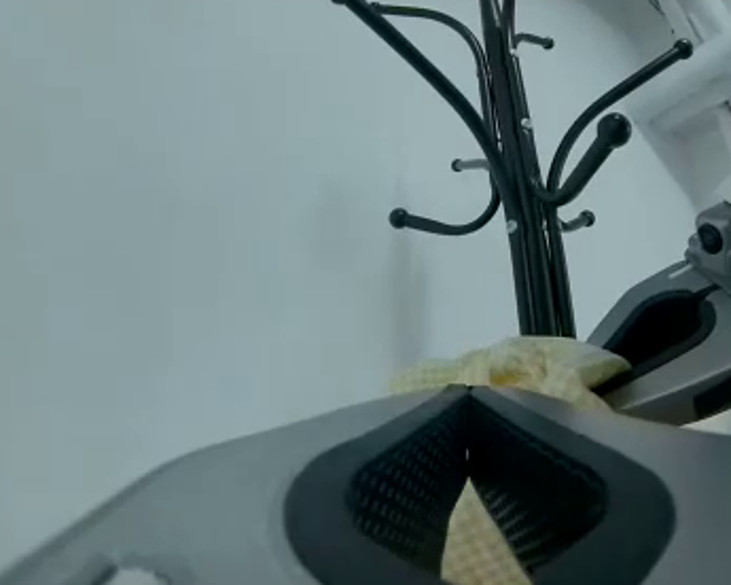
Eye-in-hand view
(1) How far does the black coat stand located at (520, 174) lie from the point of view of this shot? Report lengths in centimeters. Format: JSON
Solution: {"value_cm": 25.4}
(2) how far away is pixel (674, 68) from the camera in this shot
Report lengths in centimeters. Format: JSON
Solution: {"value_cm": 61.3}
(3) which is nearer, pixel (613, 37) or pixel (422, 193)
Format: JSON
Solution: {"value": "pixel (422, 193)"}
